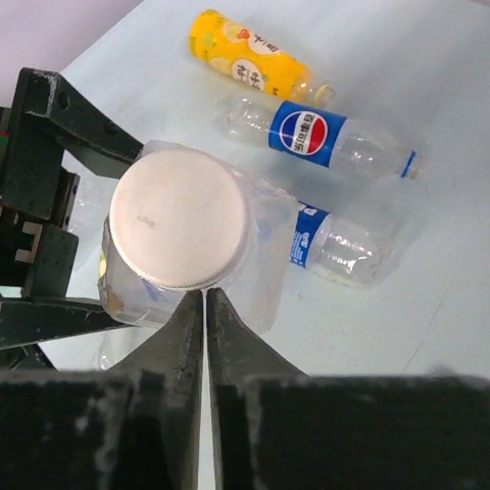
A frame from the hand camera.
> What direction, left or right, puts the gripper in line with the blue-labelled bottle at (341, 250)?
Right
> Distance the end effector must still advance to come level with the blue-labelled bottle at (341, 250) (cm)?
~18.4 cm
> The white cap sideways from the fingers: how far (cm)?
Left: 0.6 cm
